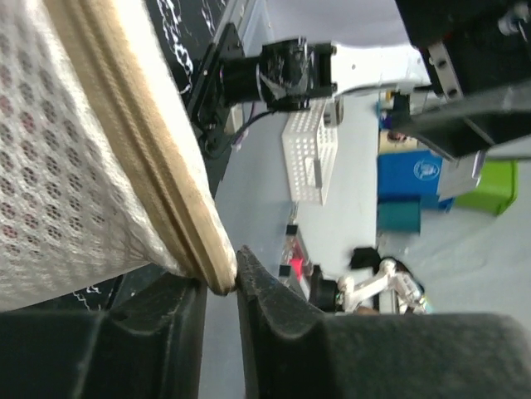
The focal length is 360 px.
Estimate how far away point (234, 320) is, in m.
0.58
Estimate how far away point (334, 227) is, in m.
2.62
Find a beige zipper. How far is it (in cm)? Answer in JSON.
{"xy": [91, 22], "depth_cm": 6.9}
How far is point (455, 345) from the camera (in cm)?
3.1
